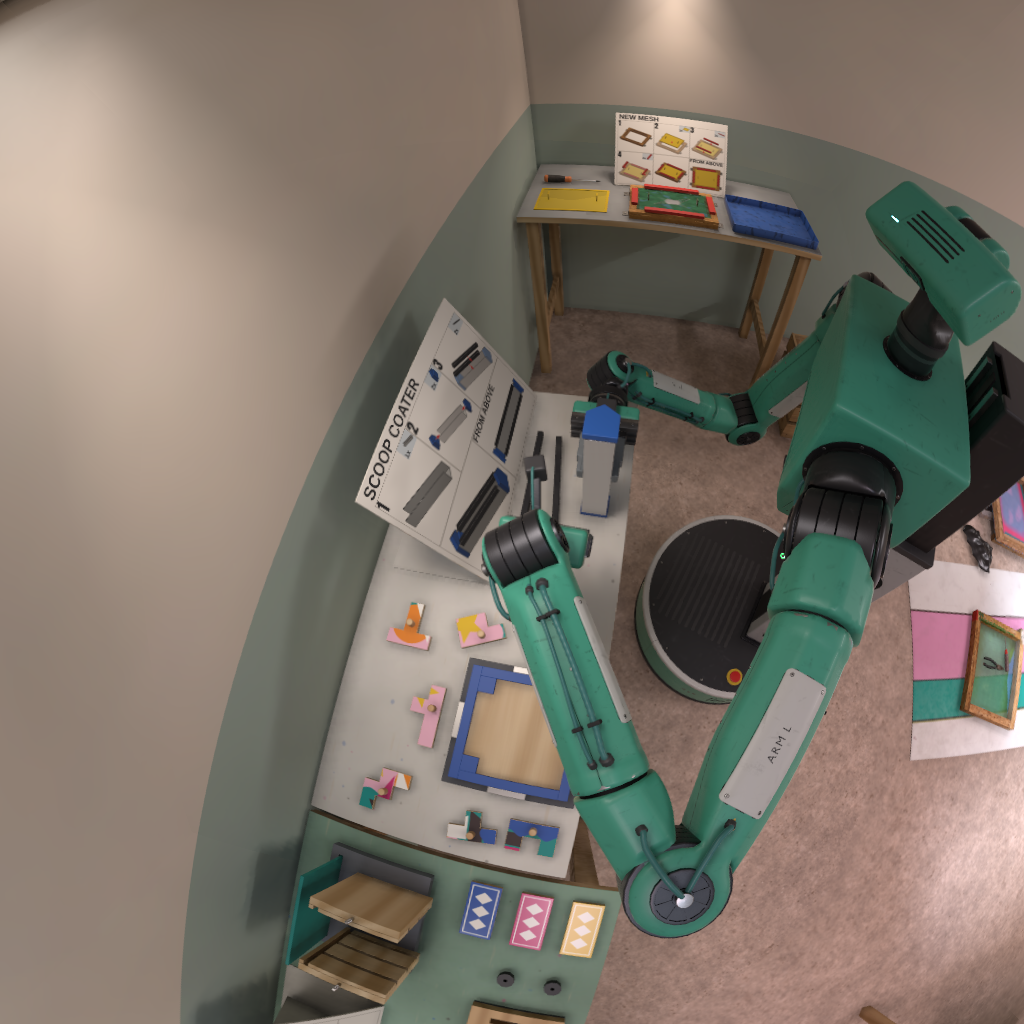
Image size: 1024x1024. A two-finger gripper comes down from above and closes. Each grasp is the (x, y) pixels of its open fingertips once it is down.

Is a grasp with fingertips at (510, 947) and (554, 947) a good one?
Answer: No

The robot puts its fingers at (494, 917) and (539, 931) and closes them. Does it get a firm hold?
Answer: No

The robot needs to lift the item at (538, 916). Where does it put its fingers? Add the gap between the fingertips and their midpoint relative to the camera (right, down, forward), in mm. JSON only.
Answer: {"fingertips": [[507, 917], [554, 926]], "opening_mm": 74, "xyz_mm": [30, 632, 538]}

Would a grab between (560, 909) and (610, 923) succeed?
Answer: Yes

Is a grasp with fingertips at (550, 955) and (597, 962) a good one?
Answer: No

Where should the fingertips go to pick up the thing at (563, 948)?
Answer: [[558, 926], [606, 932]]

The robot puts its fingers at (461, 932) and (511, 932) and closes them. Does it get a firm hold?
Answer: No

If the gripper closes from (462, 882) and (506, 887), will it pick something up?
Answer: No

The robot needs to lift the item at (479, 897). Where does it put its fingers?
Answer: [[457, 905], [504, 916]]

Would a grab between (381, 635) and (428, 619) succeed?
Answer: Yes

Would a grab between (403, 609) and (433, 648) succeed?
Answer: Yes

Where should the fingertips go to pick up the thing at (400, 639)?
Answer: [[389, 620], [435, 633]]

